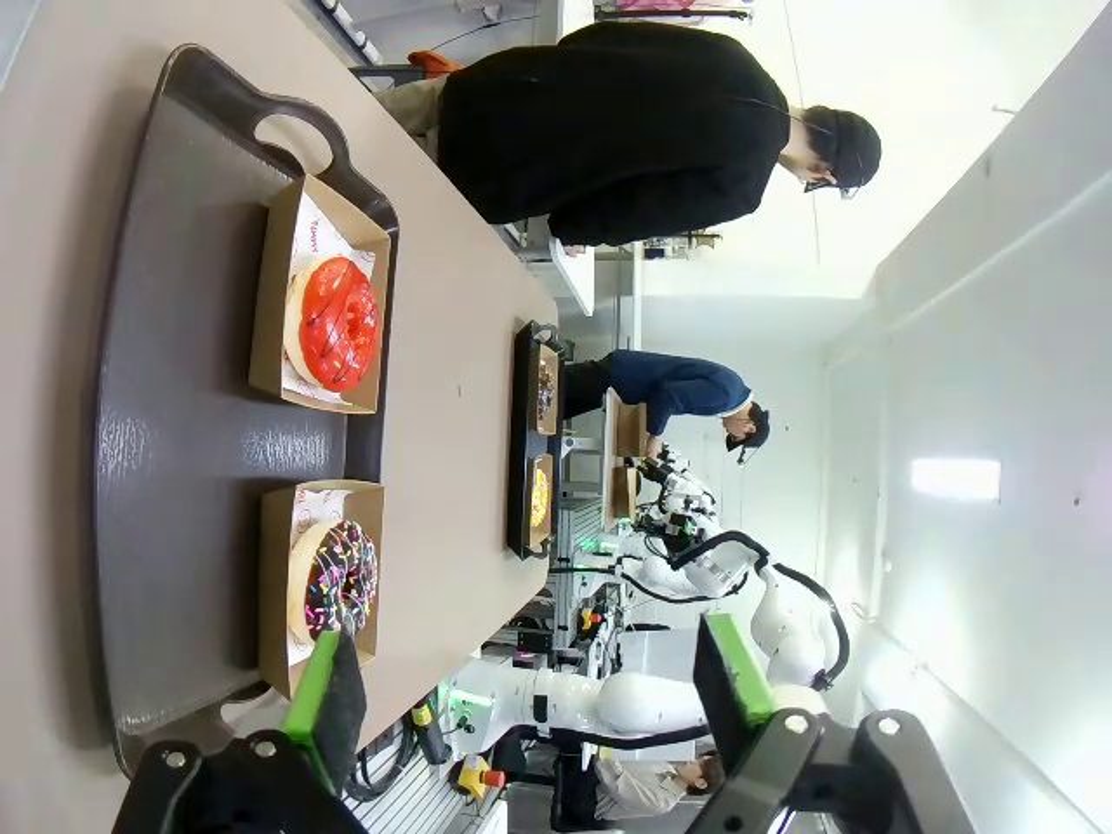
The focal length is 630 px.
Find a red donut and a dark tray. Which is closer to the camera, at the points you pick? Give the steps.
Red donut: pixel (334, 304), depth ≈ 40.7 cm
Dark tray: pixel (195, 443), depth ≈ 32.4 cm
Compare the depths: 32.4 < 40.7
Closer: dark tray
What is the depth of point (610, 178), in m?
0.962
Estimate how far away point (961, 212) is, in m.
2.565
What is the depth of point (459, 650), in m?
0.790
